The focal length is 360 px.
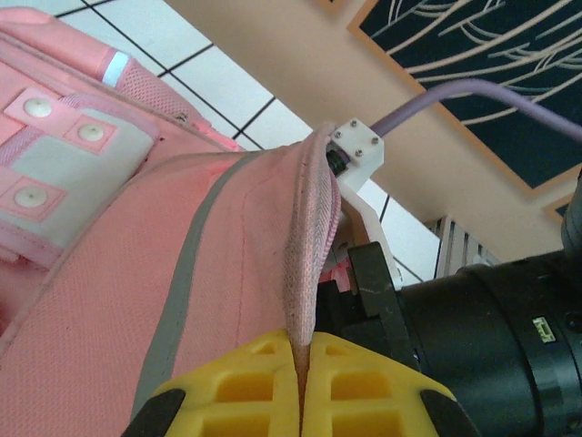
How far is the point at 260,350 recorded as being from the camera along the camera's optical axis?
8.0 centimetres

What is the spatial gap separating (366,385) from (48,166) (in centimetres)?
23.7

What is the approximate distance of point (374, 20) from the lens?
416 mm

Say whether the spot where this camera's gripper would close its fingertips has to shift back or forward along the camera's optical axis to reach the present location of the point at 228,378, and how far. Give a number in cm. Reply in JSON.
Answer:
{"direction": "back", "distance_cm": 2.3}

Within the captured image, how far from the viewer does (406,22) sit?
1.331 ft

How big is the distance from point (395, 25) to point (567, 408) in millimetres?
418

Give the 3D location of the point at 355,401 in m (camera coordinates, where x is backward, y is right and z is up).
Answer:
(-0.061, 0.011, -0.031)

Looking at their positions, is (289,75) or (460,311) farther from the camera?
(289,75)

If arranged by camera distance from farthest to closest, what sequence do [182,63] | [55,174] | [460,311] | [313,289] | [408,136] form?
[408,136]
[182,63]
[55,174]
[460,311]
[313,289]

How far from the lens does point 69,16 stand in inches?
13.85

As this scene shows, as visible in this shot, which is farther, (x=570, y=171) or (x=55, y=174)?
(x=570, y=171)

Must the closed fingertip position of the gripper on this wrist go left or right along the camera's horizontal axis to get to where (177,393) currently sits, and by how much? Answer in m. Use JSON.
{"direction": "left", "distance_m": 0.021}

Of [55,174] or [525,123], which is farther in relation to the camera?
[525,123]

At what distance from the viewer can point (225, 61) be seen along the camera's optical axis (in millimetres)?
444

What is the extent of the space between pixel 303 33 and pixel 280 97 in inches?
3.60

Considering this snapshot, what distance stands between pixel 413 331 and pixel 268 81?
1.510 ft

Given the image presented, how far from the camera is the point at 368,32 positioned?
42.7 centimetres

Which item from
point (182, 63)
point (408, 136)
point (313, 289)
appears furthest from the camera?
point (408, 136)

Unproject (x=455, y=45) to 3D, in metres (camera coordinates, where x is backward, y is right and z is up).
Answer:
(-0.401, 0.187, 0.197)

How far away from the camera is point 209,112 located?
389 mm

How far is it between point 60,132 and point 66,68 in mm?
52

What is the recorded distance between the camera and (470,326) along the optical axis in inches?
4.39

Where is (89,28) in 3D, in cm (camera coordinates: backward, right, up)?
(-35.8, -20.1, 19.3)

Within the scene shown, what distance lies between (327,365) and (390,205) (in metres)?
0.432

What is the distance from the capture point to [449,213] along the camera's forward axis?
54.2cm

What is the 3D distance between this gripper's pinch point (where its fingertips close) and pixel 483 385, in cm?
5.9

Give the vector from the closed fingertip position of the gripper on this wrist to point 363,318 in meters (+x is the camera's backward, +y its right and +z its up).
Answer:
(-0.011, 0.020, 0.006)
